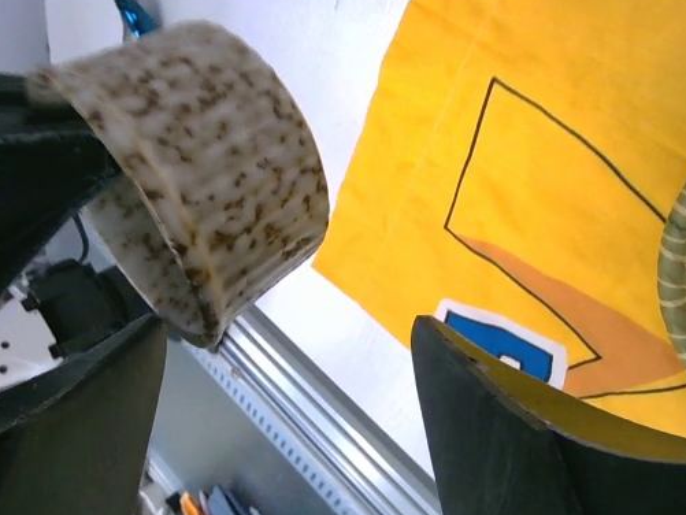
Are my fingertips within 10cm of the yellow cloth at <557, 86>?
nope

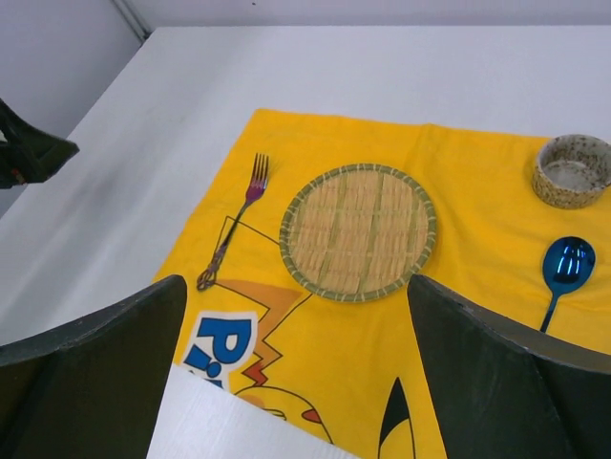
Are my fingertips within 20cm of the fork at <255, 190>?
nope

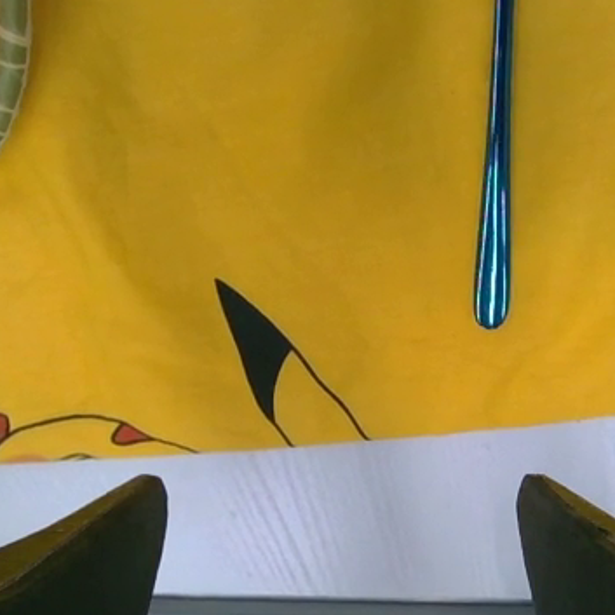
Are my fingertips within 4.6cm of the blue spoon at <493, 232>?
nope

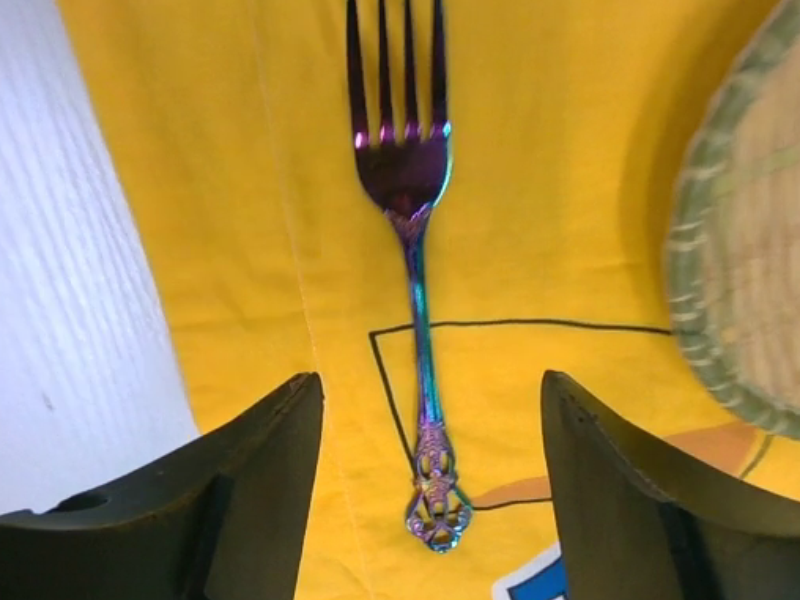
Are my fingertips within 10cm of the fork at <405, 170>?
yep

